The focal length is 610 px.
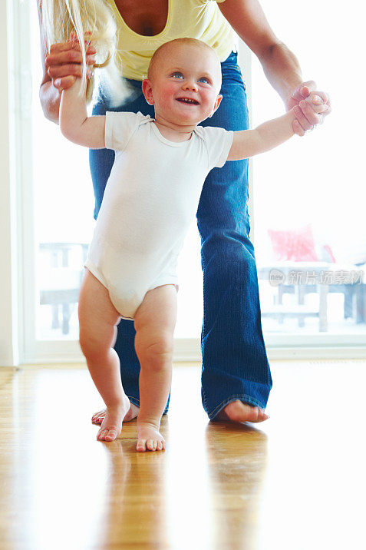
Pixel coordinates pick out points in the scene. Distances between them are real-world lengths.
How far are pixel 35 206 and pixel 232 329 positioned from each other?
1.34 meters

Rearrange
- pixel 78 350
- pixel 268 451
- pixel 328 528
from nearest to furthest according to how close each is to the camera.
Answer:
pixel 328 528 → pixel 268 451 → pixel 78 350

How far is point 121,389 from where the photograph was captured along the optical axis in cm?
110

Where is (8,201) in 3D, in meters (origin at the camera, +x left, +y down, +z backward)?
(0.63, -0.26, -2.20)

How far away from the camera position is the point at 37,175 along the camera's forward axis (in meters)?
2.34

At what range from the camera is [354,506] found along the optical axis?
2.42 feet

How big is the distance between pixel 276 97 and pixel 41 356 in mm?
1347

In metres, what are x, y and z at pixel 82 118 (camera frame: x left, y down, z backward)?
(0.17, -0.27, -1.04)

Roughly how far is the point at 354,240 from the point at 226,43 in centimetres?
135

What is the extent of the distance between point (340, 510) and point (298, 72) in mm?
803

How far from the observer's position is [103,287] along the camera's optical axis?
3.43 feet

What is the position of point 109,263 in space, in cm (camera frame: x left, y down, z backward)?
(13, -2, -104)

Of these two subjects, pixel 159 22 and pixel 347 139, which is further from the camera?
pixel 347 139

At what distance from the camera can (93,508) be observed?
741 mm

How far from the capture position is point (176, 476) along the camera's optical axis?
2.83 ft

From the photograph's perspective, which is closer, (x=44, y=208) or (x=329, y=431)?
(x=329, y=431)

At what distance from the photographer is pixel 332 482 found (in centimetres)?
83

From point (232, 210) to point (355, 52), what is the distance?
149 cm

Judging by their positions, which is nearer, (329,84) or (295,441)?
(295,441)

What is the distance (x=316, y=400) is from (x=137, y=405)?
1.49 ft

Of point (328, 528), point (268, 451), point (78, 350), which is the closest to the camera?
point (328, 528)

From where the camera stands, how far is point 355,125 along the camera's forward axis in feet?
7.90

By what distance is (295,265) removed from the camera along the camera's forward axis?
2.40 metres
